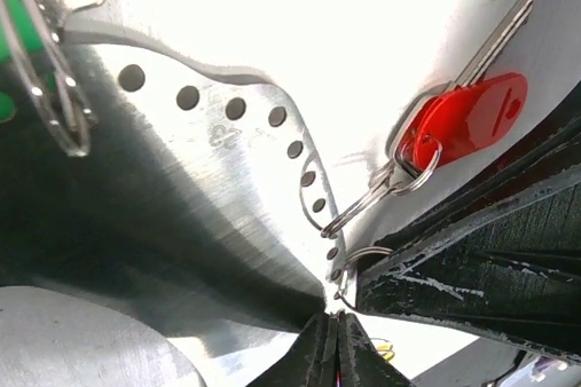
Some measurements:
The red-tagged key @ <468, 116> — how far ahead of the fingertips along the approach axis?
41 mm

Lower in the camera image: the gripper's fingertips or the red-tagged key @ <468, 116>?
the gripper's fingertips

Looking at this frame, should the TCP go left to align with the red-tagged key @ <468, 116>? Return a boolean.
false

